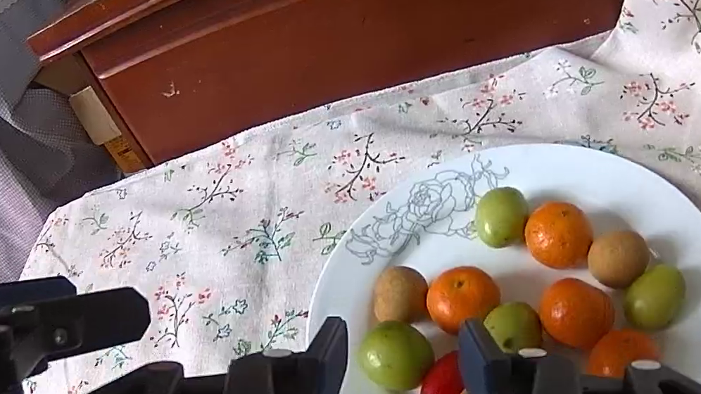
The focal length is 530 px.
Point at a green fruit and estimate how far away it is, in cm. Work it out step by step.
Pixel: (396, 354)
Opposite edges: (365, 336), (424, 374)
Apparent size = √((424 − 365)² + (374 − 336)²) = 70 px
Physical size ≈ 3.0 cm
Depth = focal length × physical size ÷ apparent size = 530 × 3.0 ÷ 70 = 22.7 cm
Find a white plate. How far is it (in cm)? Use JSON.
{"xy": [419, 224], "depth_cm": 28.8}
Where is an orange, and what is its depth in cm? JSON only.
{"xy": [576, 313], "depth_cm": 19.9}
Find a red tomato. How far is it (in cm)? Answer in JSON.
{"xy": [443, 383], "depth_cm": 20.6}
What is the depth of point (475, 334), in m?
0.120
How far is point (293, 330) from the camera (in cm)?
27.4
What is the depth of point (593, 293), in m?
0.201
